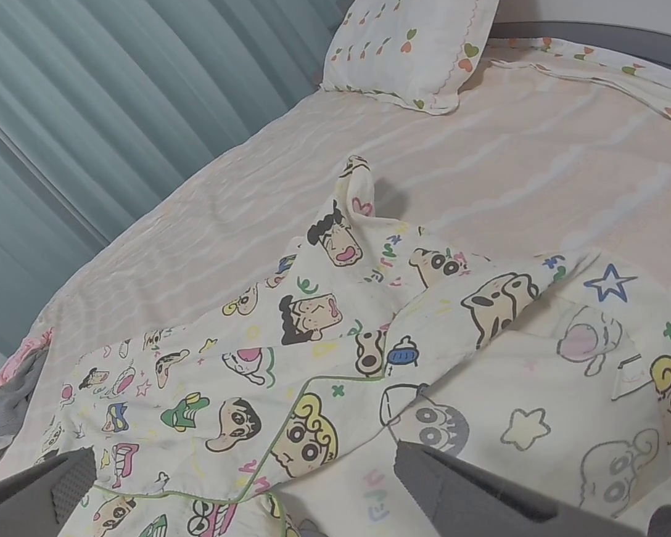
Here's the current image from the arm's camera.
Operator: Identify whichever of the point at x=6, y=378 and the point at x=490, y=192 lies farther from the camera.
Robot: the point at x=6, y=378
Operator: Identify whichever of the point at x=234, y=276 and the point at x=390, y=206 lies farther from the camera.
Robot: the point at x=234, y=276
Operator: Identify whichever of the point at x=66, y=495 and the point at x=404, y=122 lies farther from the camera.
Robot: the point at x=404, y=122
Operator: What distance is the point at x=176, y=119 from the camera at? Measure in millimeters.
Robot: ~1231mm
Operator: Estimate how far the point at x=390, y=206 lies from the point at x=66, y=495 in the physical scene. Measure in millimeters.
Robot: ~319mm
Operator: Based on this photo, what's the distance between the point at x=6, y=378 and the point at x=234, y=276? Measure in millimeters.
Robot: ~829mm
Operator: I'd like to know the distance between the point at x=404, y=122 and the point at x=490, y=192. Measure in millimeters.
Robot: ~248mm
